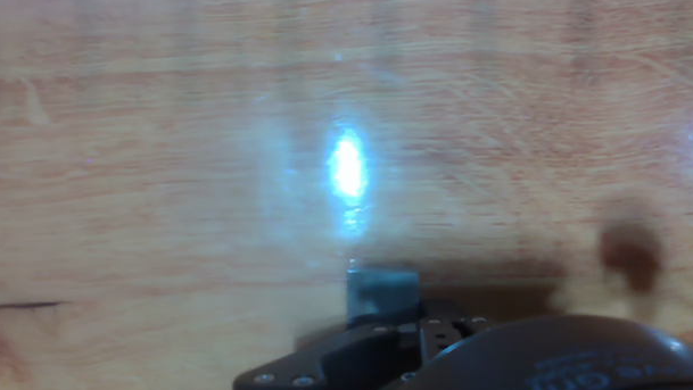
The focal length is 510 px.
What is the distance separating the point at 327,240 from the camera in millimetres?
232

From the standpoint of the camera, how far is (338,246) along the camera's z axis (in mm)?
232

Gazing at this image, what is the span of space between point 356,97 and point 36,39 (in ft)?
0.495

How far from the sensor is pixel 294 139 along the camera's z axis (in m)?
0.235

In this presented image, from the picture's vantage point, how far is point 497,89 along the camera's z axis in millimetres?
234

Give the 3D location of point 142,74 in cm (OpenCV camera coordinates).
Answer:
(-9.4, -5.5, 23.8)

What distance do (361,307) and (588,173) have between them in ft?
0.388

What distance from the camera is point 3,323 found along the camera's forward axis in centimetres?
23.2

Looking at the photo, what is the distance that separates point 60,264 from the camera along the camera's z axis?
0.765 ft

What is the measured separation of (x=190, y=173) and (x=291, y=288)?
2.74 inches

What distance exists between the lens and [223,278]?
23.2cm

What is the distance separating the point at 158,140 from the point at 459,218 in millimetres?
141

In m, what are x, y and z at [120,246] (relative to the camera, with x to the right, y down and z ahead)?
(-0.102, 0.023, 0.233)

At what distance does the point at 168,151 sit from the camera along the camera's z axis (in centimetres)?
23.5

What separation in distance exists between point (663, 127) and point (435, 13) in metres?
0.116

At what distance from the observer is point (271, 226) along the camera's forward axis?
0.233 m

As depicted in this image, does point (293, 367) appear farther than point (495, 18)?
No

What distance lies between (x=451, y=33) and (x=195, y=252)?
15.4cm

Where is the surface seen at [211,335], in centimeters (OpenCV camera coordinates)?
(-6.0, 6.3, 23.0)

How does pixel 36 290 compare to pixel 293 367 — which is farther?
pixel 36 290

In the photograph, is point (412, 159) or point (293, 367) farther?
point (412, 159)
